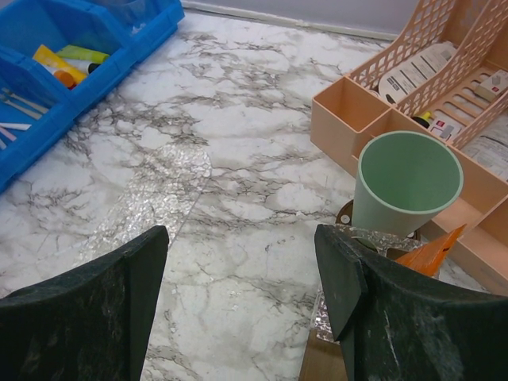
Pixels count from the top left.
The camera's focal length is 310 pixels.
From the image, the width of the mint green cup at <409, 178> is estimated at 84 millimeters.
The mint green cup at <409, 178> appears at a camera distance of 330 millimeters.
